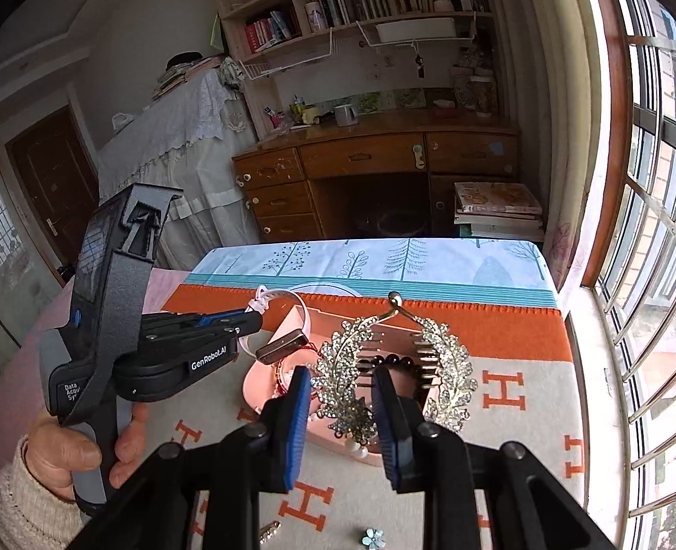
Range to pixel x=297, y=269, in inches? 19.0 in
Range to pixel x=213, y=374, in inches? 13.6 in
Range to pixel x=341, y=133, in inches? 39.8 in
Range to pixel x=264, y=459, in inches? 2.6 in
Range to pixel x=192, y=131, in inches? 46.4 in
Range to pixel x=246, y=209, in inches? 56.4 in
